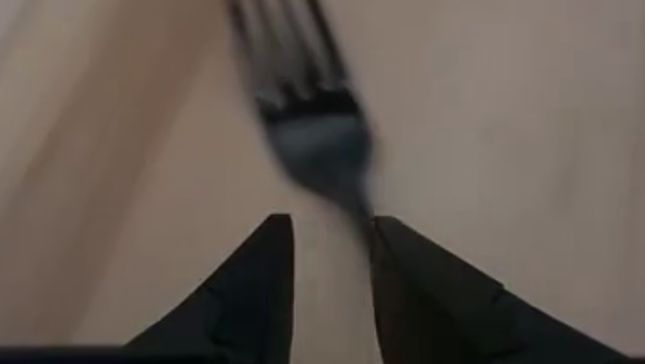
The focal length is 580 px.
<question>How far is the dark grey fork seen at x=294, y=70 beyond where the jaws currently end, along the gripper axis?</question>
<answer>Roughly 4.7 centimeters</answer>
